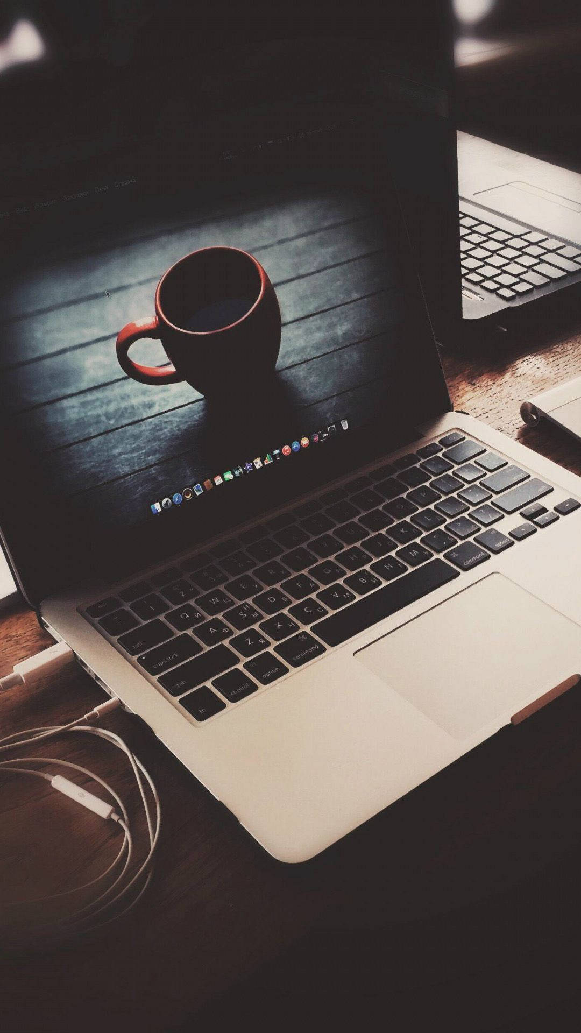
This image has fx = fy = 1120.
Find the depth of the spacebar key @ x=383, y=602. roughly 59.7 centimeters
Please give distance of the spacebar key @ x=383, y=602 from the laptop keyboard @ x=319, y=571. roughly 4.3 centimeters
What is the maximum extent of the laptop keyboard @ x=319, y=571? roughly 24.4 centimeters
